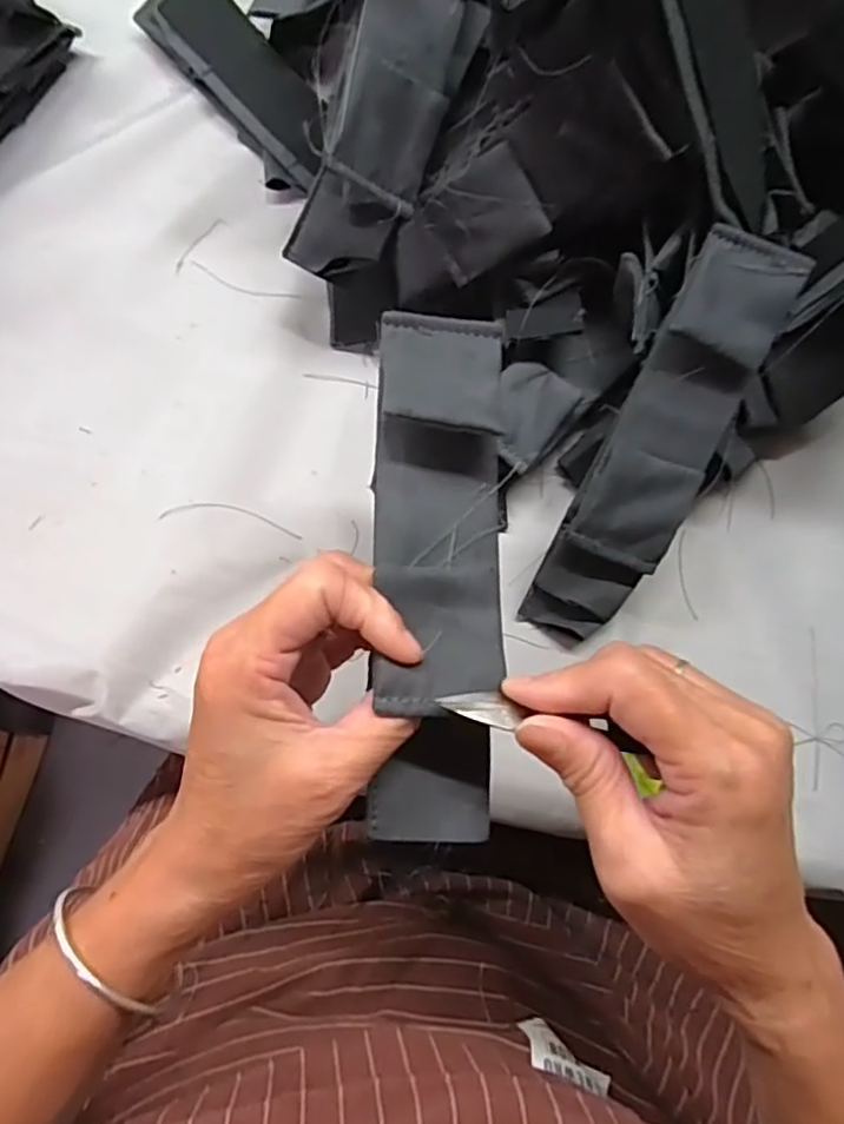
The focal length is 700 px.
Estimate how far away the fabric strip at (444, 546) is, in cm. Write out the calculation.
Opposite edges: (444, 318), (434, 844)
Real span ≈ 18.8 cm
Span in pixels = √((444 - 434)² + (844 - 318)²) = 526 px
Distance from the camera = focal length · real span / span in pixels = 700 · 18.8 / 526 = 25.0 cm
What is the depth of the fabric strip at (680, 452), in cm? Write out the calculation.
Opposite edges: (764, 242), (567, 633)
Real span ≈ 20.1 cm
Span in pixels = √((764 - 567)² + (633 - 242)²) = 438 px
Distance from the camera = focal length · real span / span in pixels = 700 · 20.1 / 438 = 32.1 cm
